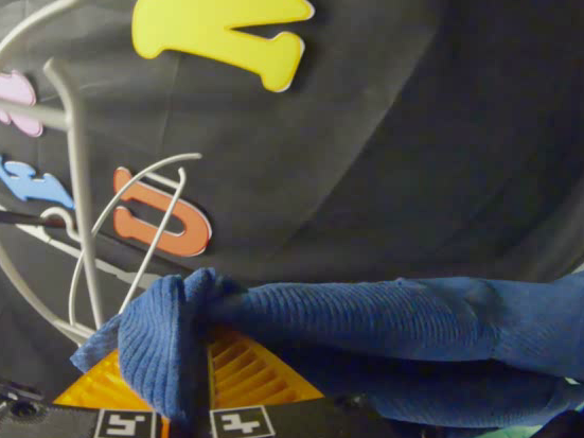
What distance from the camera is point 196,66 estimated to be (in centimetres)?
50.6

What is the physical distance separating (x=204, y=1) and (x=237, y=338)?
1.715ft

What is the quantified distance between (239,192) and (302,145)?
188mm

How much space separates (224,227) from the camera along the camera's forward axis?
31.42 inches

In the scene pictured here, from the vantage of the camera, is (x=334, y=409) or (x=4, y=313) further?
(x=4, y=313)

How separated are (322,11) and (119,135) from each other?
1.655 feet

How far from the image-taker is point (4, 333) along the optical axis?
0.875 m

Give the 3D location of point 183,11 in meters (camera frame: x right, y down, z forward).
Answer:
(-0.146, -0.370, 0.423)

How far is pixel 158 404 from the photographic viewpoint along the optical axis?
0.253 ft

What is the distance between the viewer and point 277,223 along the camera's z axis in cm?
76.2

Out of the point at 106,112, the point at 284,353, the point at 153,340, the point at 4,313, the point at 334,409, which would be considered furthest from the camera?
the point at 4,313

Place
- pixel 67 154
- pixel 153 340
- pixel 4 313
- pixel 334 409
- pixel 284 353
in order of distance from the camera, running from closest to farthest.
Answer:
1. pixel 334 409
2. pixel 153 340
3. pixel 284 353
4. pixel 67 154
5. pixel 4 313

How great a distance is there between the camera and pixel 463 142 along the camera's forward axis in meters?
0.558

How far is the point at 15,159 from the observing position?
30.11 inches

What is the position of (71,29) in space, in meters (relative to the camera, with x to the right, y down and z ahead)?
(-0.398, -0.417, 0.454)

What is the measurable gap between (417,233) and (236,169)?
43.5 cm

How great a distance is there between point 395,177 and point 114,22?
0.614m

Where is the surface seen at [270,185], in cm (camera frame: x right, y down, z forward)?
(-4.2, -7.7, 68.4)

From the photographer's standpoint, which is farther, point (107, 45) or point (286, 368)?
point (107, 45)

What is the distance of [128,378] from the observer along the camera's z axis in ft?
0.278

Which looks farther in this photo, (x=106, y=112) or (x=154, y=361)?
(x=106, y=112)

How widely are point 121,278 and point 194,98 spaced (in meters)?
0.730

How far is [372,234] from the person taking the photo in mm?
757
